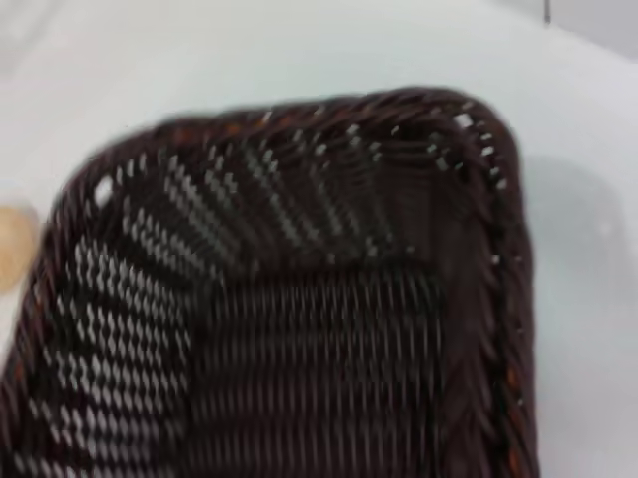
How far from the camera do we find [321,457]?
0.974 ft

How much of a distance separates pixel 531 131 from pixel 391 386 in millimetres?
158

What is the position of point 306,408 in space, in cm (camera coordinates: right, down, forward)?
(-1.0, 8.6, 30.8)

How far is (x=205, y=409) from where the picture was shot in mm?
322

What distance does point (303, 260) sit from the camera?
1.115 ft

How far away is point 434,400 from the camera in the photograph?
29.5cm

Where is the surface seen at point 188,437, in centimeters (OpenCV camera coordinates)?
(-7.2, 10.4, 32.0)

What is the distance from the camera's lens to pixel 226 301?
34.4 cm

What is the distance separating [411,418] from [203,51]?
274 mm

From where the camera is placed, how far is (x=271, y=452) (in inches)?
11.97

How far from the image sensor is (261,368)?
1.058 ft

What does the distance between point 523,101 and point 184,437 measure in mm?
260

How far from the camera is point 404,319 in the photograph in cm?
31.5

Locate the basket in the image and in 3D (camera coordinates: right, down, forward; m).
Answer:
[300,330], at (-0.014, 0.049, 0.326)

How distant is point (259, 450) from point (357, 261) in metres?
0.110
